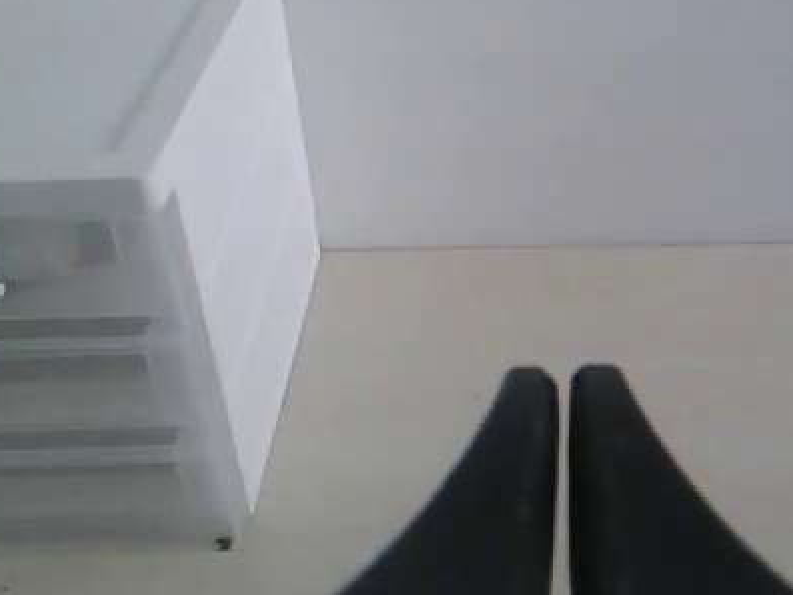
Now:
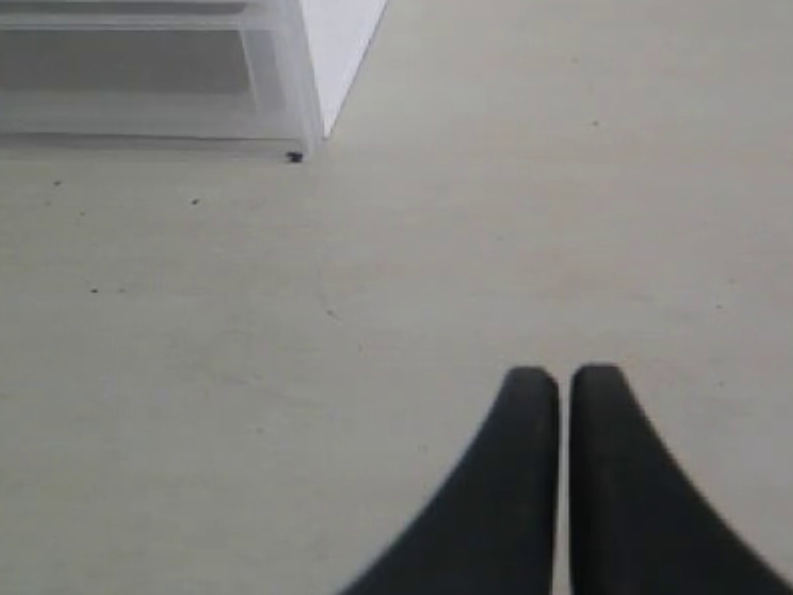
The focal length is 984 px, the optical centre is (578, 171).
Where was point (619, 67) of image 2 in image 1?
hidden
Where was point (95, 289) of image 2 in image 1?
out of view
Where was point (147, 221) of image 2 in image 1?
out of view
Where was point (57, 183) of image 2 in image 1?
[2, 592]
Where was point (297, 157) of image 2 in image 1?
[226, 543]
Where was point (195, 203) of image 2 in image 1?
out of view
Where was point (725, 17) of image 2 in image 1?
[613, 331]
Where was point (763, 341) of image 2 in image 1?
out of view
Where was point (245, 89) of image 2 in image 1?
[177, 490]
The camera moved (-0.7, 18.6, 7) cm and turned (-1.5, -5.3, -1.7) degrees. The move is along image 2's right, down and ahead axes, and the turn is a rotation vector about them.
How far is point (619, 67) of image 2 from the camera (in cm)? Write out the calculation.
In image 1: hidden, so can't triangulate
Depth by eye ≈ 54.9 cm
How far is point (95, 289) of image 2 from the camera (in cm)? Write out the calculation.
In image 1: out of view, so can't triangulate
Depth by eye ≈ 40.4 cm
